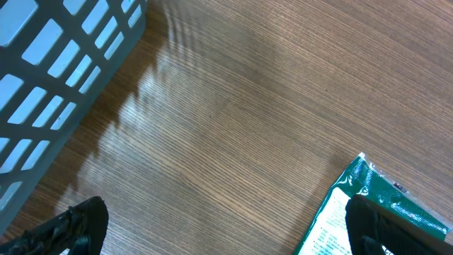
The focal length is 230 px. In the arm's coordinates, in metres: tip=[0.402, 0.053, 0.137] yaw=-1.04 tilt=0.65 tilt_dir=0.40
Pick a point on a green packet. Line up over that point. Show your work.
Green packet: at (362, 180)
Where the gripper would land: (211, 186)
Offset right in the image ≈ 0.163 m
Offset up in the image ≈ 0.007 m
Image right, in the arm's axes = (cos(yaw), sin(yaw)) = (cos(-1.04), sin(-1.04)) = (0.506, -0.862)
Image up, in the arm's axes = (-sin(yaw), cos(yaw)) = (0.862, 0.506)
Move = offset right × image right + offset up × image up = 0.163 × (0.506, -0.862) + 0.007 × (0.862, 0.506) = (0.089, -0.137) m
New position = tip + move = (0.402, 0.053) + (0.089, -0.137) = (0.491, -0.084) m
Length of the move = √(0.089² + (-0.137)²) = 0.163 m
Lined up before moving (within 0.02 m)? 0.163 ≥ 0.02, so no
